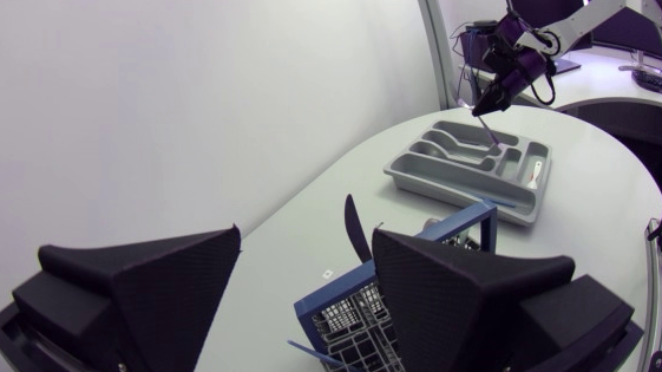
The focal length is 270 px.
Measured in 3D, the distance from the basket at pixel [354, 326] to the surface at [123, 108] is 21 in.
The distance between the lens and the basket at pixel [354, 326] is 11 in.
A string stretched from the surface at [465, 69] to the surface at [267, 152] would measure 48 in.
